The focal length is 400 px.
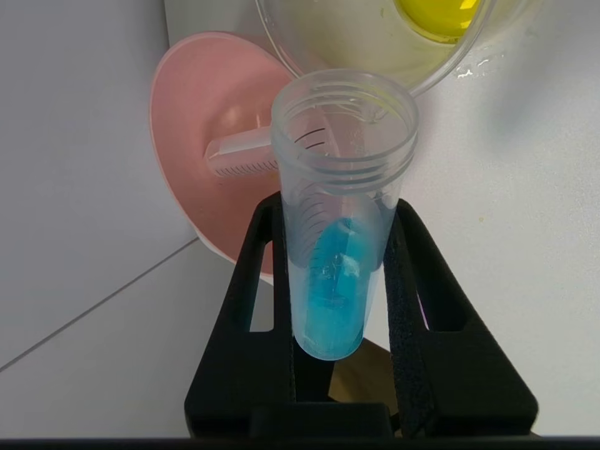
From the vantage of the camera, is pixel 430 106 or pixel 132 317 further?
pixel 132 317

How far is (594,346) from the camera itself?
0.245 metres

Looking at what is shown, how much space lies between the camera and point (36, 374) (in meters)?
0.332

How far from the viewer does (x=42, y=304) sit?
31.5 cm

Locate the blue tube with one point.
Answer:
[335, 250]

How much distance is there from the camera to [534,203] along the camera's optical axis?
226 millimetres

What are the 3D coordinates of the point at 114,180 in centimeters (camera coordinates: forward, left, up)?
(32.9, 15.2, 3.7)

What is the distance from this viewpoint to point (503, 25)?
19.4 centimetres

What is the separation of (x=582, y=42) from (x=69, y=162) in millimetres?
318

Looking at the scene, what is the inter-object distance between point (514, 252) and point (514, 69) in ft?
0.357

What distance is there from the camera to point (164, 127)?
0.269 metres

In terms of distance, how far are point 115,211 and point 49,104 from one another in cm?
10.4

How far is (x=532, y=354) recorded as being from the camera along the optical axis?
0.273 m

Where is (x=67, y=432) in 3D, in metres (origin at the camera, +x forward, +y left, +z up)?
(0.380, 0.221, -0.197)

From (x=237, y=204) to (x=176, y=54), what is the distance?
4.60 inches

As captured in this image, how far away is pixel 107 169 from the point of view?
1.051 feet

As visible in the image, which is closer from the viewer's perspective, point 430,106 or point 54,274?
point 430,106

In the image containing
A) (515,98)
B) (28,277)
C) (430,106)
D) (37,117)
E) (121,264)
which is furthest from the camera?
(121,264)
